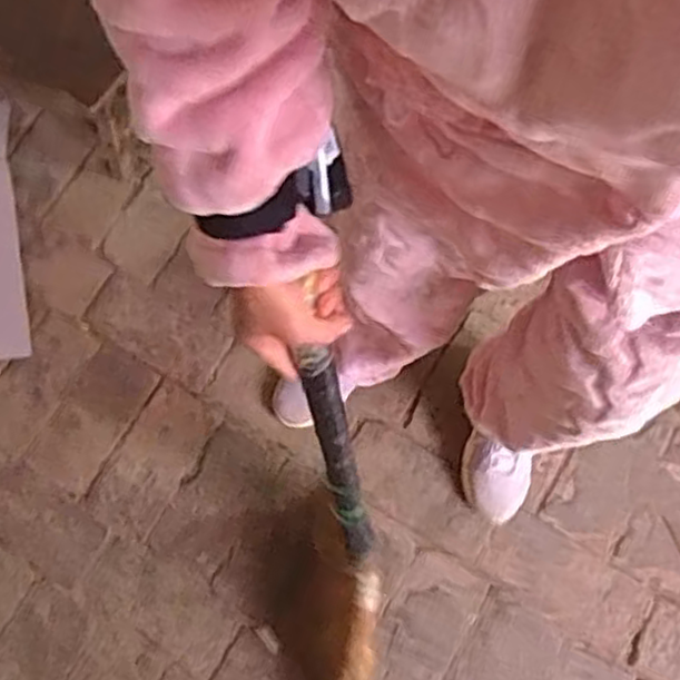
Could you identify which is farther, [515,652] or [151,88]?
[515,652]

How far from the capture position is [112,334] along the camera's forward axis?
3.990 ft

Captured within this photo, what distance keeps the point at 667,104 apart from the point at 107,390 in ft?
3.59

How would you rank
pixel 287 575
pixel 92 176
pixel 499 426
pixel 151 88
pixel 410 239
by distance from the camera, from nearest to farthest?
pixel 151 88 < pixel 410 239 < pixel 499 426 < pixel 287 575 < pixel 92 176

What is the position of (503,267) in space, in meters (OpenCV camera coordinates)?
(0.093, -0.043, 0.480)

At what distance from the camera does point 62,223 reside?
1.26 m

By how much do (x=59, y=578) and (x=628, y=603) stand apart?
2.697 ft

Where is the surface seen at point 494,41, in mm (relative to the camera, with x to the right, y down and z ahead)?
(40, -80, 219)

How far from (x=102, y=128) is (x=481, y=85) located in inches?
38.59

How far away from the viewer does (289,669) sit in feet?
3.50

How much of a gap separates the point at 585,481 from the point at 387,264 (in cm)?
62.6

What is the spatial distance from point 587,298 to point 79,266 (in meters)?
0.89

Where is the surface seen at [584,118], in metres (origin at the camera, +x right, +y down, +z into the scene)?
(0.065, -0.061, 0.228)

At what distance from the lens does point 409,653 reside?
112.0 cm

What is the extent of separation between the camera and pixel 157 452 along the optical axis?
1.17 meters

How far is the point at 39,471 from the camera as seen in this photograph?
1138mm

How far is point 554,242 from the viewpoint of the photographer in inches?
16.81

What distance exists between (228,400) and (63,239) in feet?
1.30

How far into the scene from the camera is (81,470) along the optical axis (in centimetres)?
114.6

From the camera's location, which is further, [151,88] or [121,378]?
[121,378]

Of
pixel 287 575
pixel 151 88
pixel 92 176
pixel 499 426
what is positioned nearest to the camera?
pixel 151 88

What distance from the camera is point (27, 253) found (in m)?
1.24

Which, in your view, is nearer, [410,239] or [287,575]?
[410,239]
